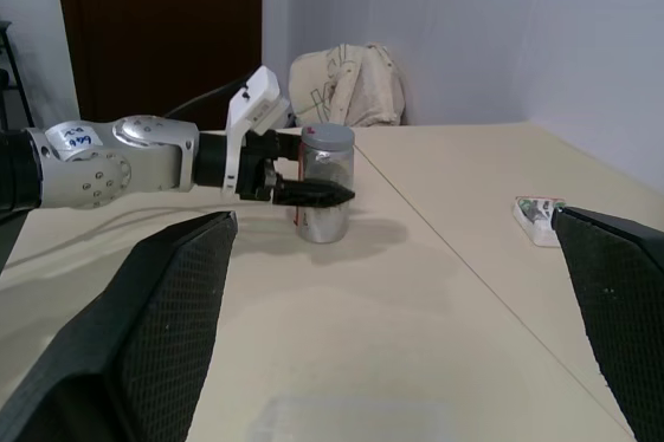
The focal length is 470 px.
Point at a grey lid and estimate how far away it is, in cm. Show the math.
Position in the image: (318, 136)
Endpoints: (302, 137), (354, 137)
Size in the image = 354 - 302 = 52 px
Real size ≈ 5.1 cm
Depth = focal length * real size / size in the image = 470 * 5.1 / 52 = 46.1 cm
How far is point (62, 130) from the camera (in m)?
0.326
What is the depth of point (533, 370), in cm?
34.3
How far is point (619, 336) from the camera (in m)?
0.078
